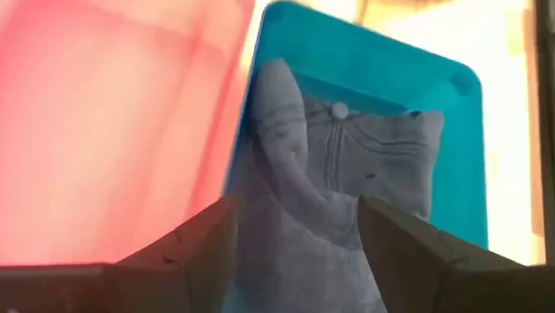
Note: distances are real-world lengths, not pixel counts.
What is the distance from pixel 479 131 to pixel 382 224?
0.184 meters

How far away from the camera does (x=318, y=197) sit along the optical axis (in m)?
0.187

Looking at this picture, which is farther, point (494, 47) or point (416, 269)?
point (494, 47)

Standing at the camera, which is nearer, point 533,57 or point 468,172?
point 468,172

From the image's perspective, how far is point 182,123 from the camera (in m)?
0.231

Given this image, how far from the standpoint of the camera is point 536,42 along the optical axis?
377mm

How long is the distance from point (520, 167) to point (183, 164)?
1.163 feet

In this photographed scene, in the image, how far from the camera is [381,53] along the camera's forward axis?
23.0cm

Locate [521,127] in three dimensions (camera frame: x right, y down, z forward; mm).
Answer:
(283, -33, 332)

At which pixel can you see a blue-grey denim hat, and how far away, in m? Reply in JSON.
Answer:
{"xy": [336, 173], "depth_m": 0.233}

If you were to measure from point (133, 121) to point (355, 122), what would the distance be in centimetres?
18.2

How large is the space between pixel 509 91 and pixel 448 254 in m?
0.381

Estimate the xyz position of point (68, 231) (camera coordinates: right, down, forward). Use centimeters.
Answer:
(-14.3, 5.1, 19.1)

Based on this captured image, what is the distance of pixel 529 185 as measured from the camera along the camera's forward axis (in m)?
0.313

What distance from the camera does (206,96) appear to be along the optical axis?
0.242 metres

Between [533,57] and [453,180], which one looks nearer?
[453,180]

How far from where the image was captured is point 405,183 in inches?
8.83

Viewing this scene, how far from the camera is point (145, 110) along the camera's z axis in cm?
22.5
